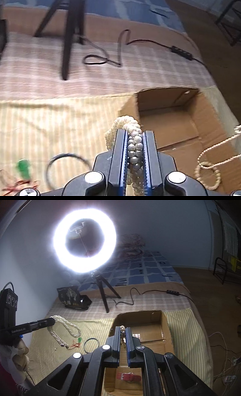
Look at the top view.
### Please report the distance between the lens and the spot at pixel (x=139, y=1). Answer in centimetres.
Somewhere near 73.8 cm.

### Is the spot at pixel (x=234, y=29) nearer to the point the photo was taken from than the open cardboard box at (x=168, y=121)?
no

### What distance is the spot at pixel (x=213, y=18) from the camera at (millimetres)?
The depth is 1948 mm.

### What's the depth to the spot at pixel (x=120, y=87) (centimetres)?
Looks like 42.1 cm.

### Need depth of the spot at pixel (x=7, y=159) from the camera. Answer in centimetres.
Looks like 25.8 cm.

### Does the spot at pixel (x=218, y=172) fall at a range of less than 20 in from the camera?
yes

